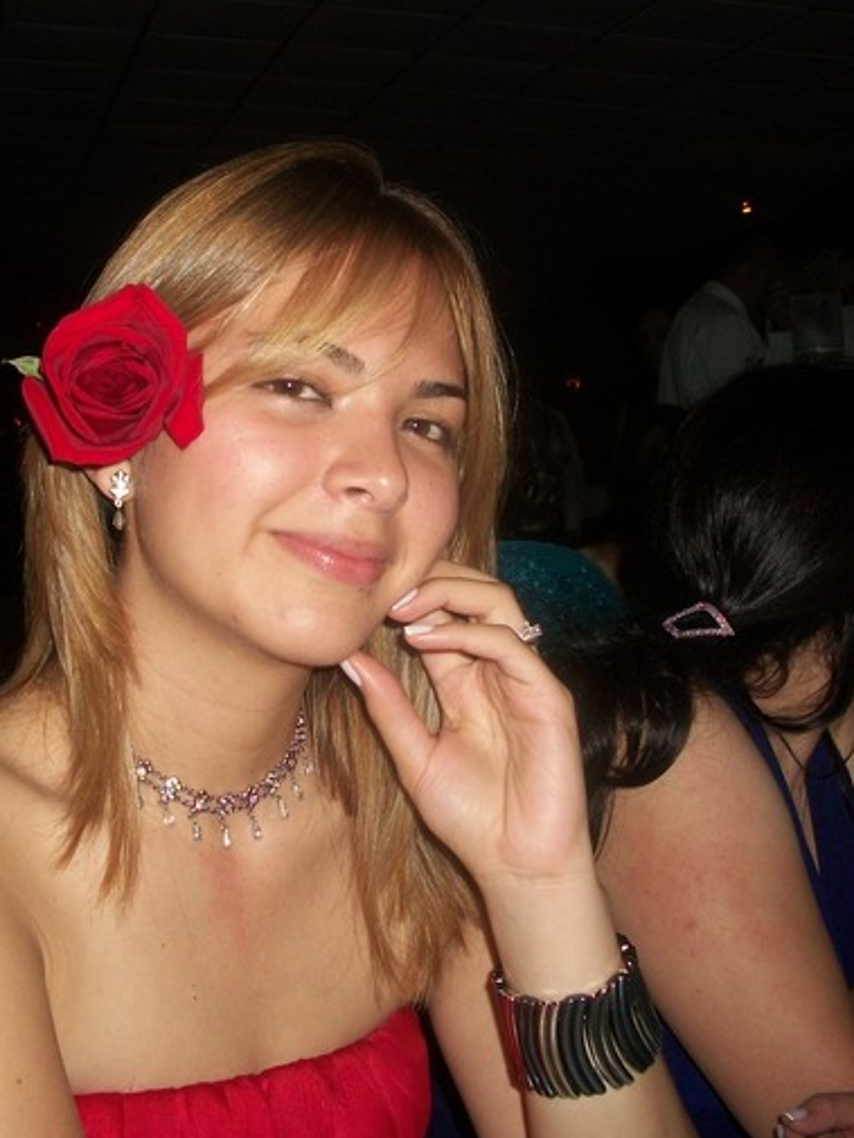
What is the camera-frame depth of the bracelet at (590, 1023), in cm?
70.5
